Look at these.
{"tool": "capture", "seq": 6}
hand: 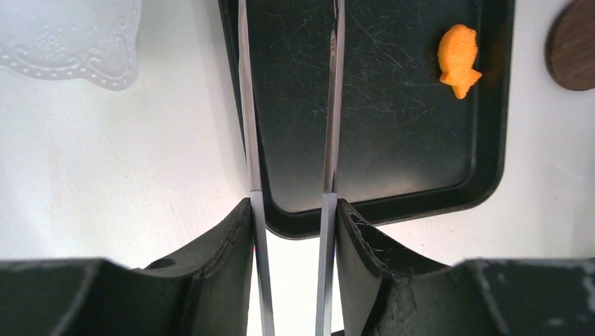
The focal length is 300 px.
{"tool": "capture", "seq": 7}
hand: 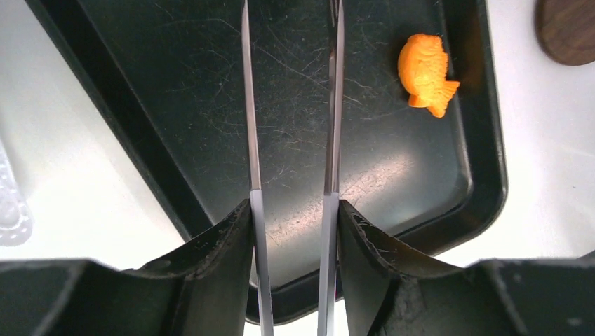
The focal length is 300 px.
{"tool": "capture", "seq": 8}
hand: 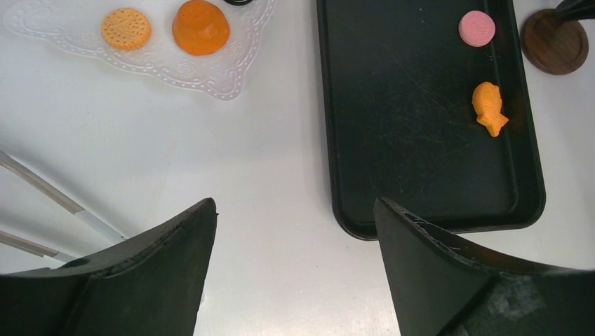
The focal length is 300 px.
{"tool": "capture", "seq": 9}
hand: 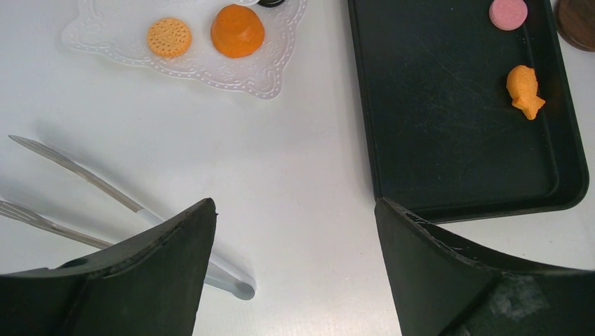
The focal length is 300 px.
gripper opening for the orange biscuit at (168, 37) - 0.050 meters
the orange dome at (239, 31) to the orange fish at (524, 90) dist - 0.334 meters
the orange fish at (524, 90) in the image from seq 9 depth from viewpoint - 0.346 meters
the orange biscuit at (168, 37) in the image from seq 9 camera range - 0.339 meters
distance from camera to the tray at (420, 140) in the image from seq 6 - 0.297 meters
